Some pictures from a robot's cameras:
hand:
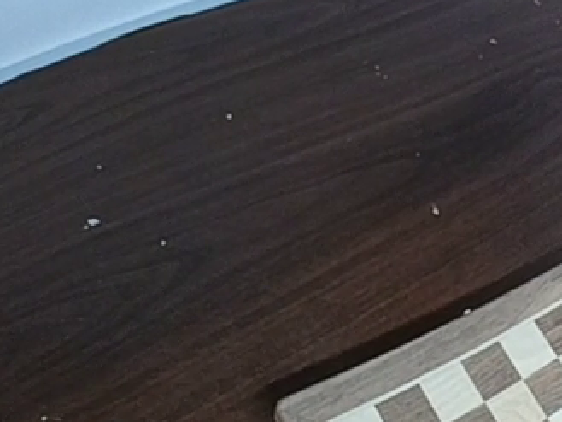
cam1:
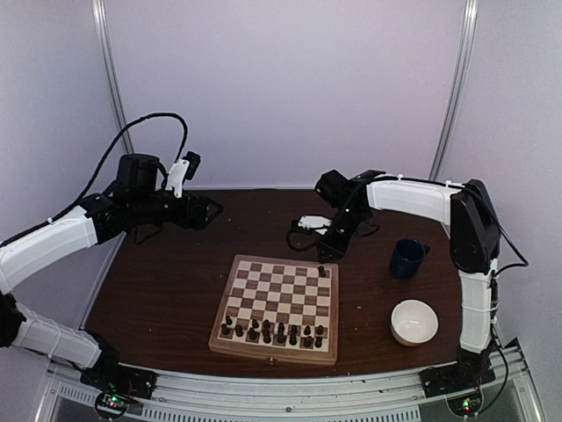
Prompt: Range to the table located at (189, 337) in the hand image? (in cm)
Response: 36.0 centimetres

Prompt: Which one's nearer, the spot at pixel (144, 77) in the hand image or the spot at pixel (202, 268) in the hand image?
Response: the spot at pixel (202, 268) in the hand image

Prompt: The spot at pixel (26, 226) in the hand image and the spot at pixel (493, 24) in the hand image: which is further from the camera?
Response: the spot at pixel (493, 24) in the hand image

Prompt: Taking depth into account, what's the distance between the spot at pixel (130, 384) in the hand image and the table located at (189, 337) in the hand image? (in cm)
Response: 4.9 centimetres

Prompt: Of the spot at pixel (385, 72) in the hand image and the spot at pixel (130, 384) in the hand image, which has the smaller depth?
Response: the spot at pixel (130, 384) in the hand image

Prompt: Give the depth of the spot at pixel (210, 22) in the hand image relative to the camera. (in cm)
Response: 52.0 centimetres

